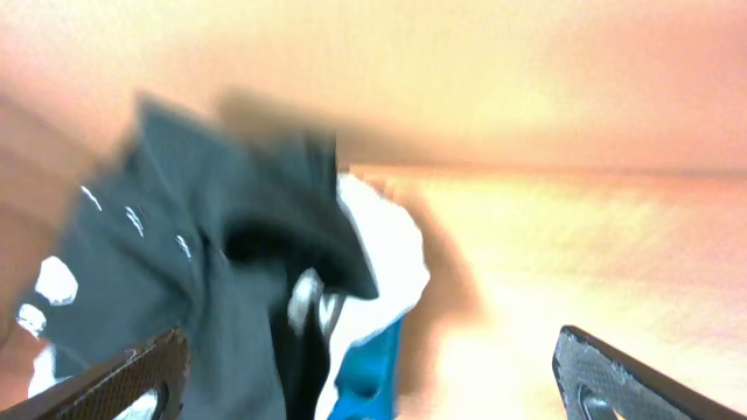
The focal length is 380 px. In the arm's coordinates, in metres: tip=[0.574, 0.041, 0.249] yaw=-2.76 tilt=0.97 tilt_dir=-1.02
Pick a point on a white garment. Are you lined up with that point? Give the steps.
White garment: pixel (390, 237)
Spot straight below the gripper: (444, 392)
Gap right in the image ≈ -0.027 m
Gap up in the image ≈ 0.105 m
Image right, in the arm's axes = (cos(yaw), sin(yaw)) = (cos(-2.76), sin(-2.76)) = (-0.928, -0.372)
Image up, in the arm's axes = (-sin(yaw), cos(yaw)) = (0.372, -0.928)
Move = gap right × image right + gap up × image up = -0.027 × (-0.928, -0.372) + 0.105 × (0.372, -0.928) = (0.064, -0.087) m
New position = tip + move = (0.574, 0.041) + (0.064, -0.087) = (0.638, -0.046) m
Distance to move = √(0.064² + (-0.087)²) = 0.108 m
Lined up (within 0.02 m)? 0.108 ≥ 0.02, so no
